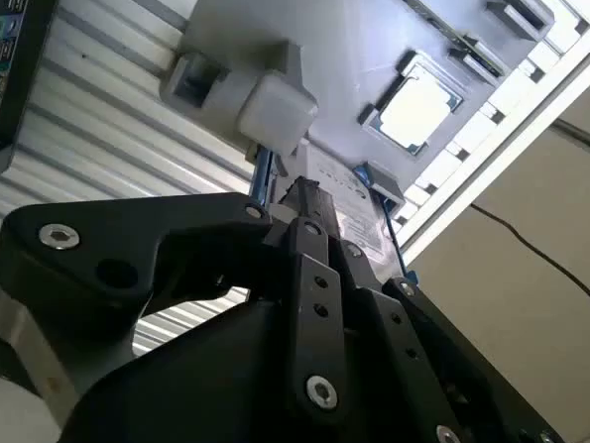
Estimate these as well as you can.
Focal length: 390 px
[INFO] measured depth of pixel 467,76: 11.3 in
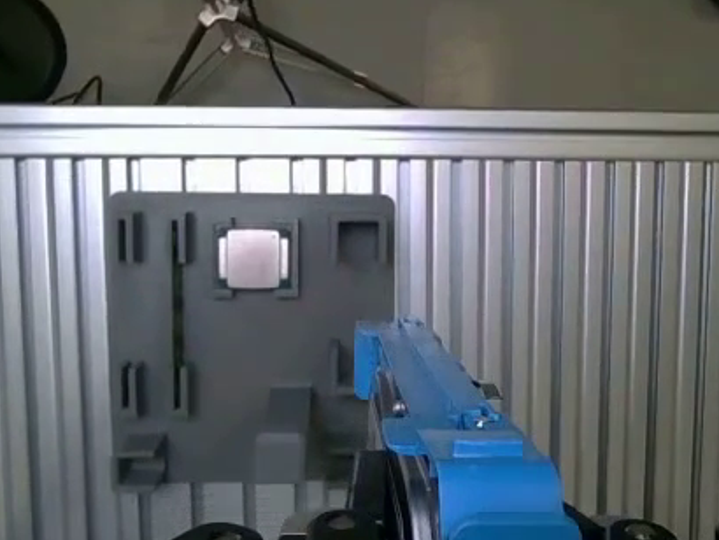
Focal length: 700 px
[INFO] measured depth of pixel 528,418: 21.2 in
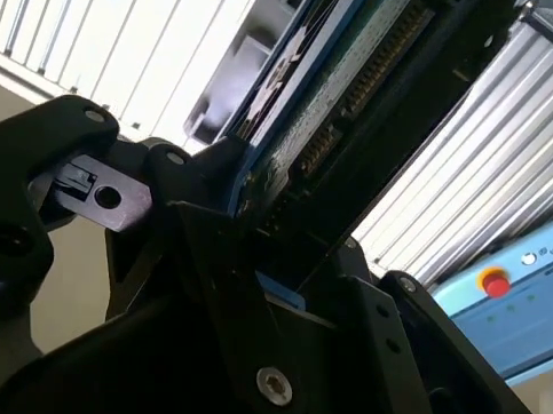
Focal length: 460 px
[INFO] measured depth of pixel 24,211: 2.9 in
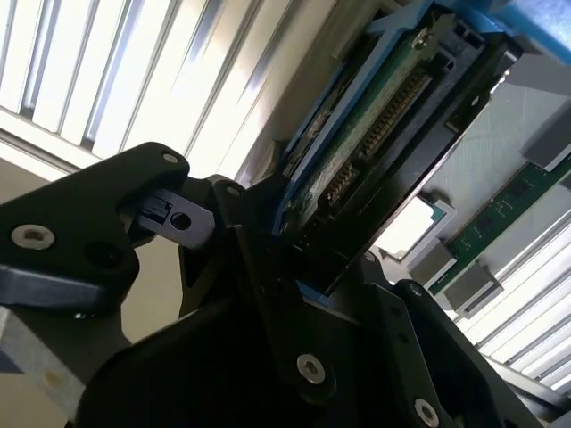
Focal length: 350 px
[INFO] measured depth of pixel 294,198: 5.6 in
